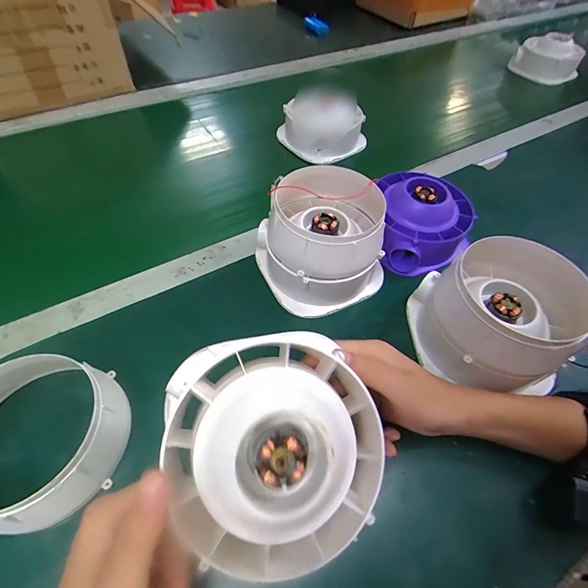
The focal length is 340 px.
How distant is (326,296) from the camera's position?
0.380 metres

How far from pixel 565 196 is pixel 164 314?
0.594 metres

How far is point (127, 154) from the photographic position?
0.703 meters

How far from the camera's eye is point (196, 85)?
2.211 feet

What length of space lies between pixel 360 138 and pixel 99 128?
503mm

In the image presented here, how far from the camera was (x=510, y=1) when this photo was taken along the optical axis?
104.6 cm

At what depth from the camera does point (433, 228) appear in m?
0.393

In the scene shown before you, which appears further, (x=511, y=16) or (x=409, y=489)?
(x=511, y=16)

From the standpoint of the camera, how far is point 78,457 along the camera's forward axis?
247mm

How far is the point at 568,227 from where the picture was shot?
0.477m

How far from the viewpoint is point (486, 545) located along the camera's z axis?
261 mm

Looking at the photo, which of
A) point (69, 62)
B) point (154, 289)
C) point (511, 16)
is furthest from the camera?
point (511, 16)

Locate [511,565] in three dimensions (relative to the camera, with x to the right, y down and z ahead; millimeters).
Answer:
(162, 202, 254)

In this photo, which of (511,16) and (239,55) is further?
(511,16)

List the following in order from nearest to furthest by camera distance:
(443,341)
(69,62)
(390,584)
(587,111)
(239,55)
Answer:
(390,584) < (443,341) < (69,62) < (587,111) < (239,55)

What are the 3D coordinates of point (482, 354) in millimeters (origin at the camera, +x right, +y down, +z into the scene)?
(160, 51, 286)

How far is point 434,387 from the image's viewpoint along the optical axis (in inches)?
10.00

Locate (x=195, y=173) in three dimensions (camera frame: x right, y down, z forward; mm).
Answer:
(-224, -276, 765)

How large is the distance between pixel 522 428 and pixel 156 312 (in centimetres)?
35.3

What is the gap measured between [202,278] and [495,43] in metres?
1.276

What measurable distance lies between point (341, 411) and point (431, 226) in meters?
0.272

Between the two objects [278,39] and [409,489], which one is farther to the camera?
[278,39]

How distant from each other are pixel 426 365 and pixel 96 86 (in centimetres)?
70.5
